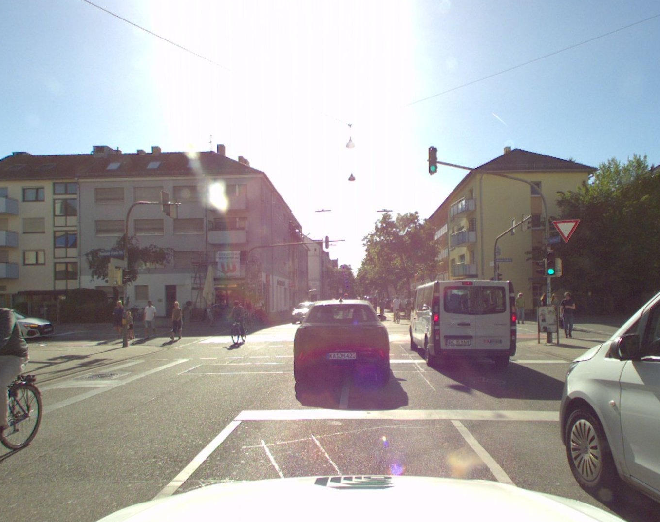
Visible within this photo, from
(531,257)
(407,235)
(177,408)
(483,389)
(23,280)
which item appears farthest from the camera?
(407,235)

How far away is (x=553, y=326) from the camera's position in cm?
1548

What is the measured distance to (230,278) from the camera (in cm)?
4083

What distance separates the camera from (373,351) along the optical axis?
8.21 metres

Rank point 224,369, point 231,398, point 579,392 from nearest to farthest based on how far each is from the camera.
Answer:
point 579,392
point 231,398
point 224,369

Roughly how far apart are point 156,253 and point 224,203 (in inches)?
297

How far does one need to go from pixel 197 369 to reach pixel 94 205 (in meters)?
36.4

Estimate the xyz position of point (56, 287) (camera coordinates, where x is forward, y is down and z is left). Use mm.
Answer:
(41866, 2401, 23744)

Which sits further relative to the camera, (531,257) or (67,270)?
(67,270)

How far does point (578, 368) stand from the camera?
3.92 meters

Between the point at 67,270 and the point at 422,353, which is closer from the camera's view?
the point at 422,353

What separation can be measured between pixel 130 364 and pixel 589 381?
11483mm

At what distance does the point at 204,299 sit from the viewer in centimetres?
4085

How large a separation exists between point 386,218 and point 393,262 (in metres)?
6.46

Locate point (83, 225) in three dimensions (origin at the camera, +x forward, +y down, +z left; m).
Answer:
(41.94, -2.92, 21.28)

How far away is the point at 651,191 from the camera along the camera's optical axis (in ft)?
127

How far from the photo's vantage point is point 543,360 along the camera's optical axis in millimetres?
11331

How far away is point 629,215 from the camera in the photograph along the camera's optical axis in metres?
33.9

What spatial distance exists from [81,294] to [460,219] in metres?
33.9

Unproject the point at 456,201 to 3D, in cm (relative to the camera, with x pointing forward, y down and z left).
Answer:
(4878, -598, -1307)

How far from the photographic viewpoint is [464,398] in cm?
707

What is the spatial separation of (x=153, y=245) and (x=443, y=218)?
123 ft

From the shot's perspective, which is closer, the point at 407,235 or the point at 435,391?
the point at 435,391
